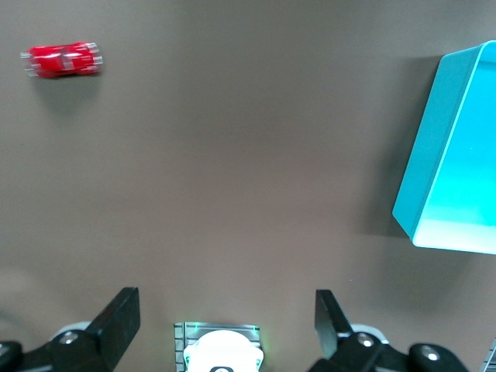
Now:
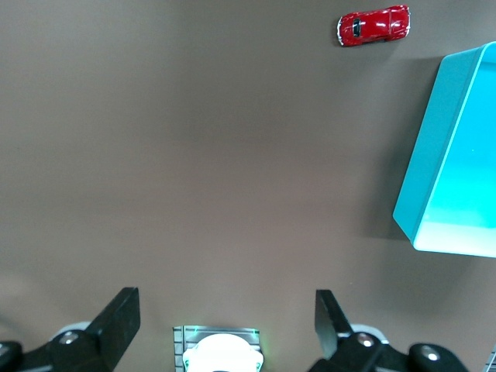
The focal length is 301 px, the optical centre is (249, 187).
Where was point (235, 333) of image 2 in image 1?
[235, 330]
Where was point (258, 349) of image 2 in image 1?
[258, 346]
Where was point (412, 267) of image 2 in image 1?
[412, 265]
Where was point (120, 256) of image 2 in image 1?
[122, 252]
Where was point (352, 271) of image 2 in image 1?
[352, 269]
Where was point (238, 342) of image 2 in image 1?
[238, 338]
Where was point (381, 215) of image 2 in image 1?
[381, 213]
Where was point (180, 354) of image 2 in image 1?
[181, 351]
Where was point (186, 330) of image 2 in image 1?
[187, 326]
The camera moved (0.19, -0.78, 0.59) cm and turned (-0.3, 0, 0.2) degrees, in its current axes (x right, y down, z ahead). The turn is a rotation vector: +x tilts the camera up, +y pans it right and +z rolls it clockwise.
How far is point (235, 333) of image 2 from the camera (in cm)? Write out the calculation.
In image 1: (235, 330)
Lens distortion: small
With the camera's turn undone = (235, 330) rotated by (0.3, 0, -0.2) degrees = (236, 328)
Shift in y = 328 - 333 = -5 px, too small to triangulate
Estimated depth ~ 69.0 cm
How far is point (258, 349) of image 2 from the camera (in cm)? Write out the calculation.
In image 1: (258, 346)
Lens distortion: small
With the camera's turn undone = (258, 346) rotated by (0.3, 0, -0.2) degrees = (259, 344)
Shift in y = 344 - 349 = -5 px, too small to triangulate
Estimated depth ~ 70.8 cm
